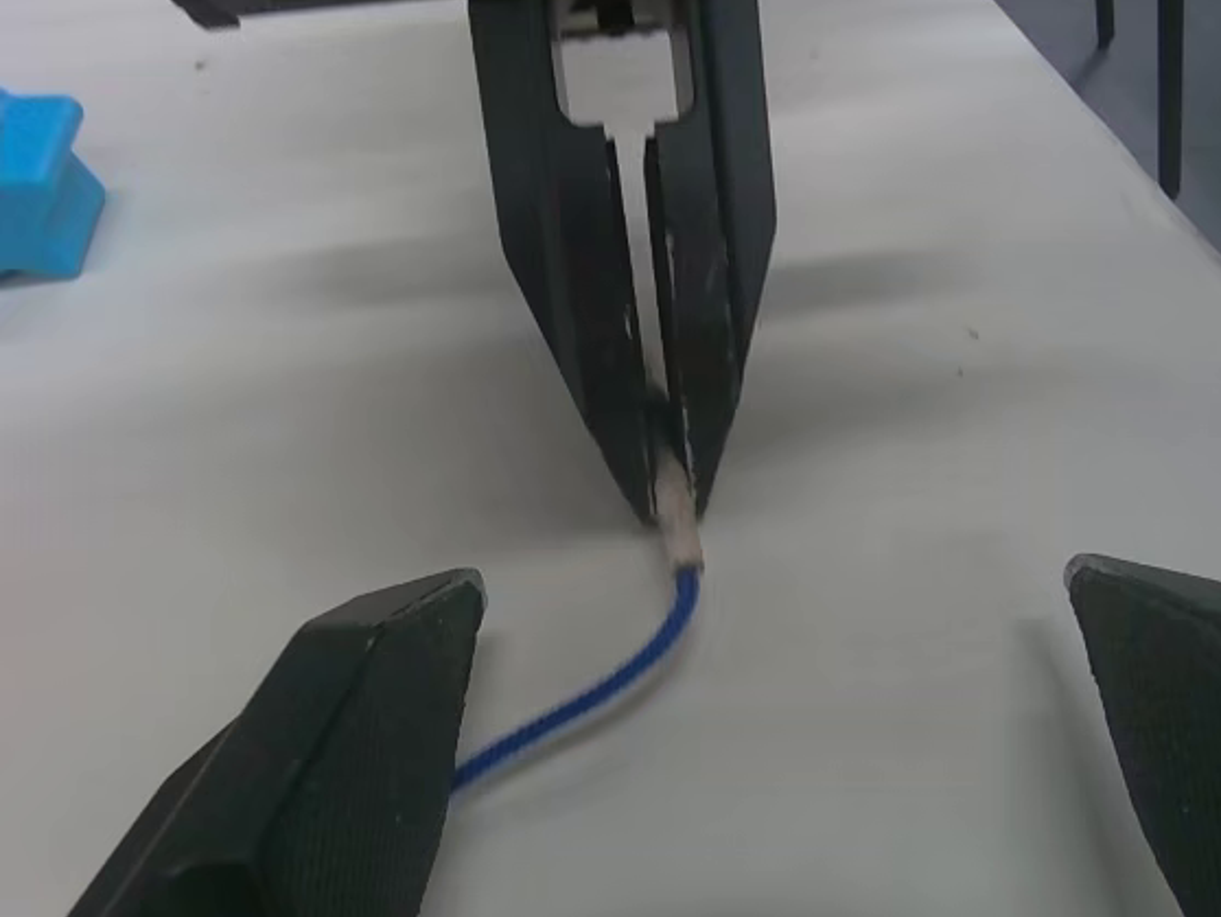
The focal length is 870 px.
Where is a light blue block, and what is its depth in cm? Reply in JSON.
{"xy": [51, 195], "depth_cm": 15.6}
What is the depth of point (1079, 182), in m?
0.173
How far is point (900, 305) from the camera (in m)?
0.149
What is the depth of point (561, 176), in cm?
10.5
